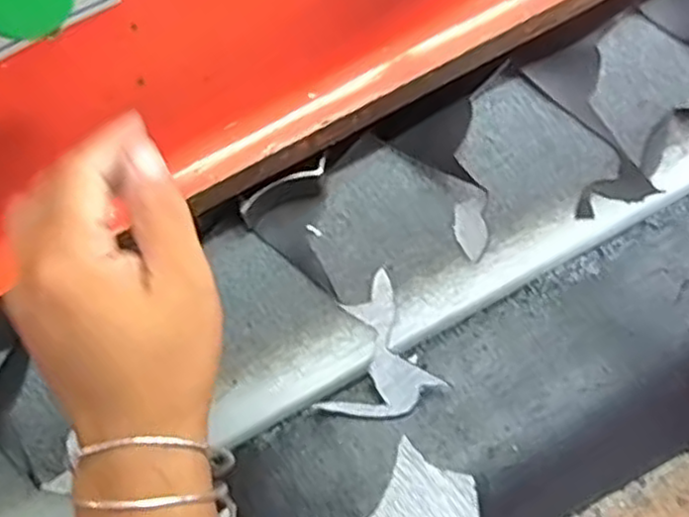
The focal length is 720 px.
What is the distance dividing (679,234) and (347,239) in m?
0.234

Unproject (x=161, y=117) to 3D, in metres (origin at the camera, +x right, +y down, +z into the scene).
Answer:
(-0.094, -0.072, 0.386)

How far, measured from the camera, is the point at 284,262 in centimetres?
47.0

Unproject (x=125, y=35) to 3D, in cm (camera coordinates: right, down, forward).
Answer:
(-9.5, -9.6, 32.7)

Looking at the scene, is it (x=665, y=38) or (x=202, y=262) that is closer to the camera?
(x=202, y=262)

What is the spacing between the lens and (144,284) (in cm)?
26.5

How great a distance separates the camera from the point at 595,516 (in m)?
0.424

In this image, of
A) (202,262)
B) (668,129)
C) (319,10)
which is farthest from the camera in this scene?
(668,129)

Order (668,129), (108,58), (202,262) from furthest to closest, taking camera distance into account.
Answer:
(668,129)
(108,58)
(202,262)

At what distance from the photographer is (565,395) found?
1.526ft

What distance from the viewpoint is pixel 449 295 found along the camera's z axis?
1.510 ft

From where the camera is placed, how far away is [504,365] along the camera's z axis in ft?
1.566

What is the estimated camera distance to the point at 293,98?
1.394 ft

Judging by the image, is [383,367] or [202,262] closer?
[202,262]

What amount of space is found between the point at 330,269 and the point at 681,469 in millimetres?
251

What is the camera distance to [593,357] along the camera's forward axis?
18.63 inches

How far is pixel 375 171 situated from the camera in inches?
19.32

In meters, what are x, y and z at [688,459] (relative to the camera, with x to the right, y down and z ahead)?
(0.213, 0.124, 0.434)

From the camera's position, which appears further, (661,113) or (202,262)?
(661,113)

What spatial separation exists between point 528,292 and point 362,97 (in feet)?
0.576

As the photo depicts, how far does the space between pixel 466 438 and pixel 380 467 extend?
5.9 cm

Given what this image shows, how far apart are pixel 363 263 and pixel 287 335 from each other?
6.7 cm

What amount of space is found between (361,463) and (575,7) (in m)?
0.317
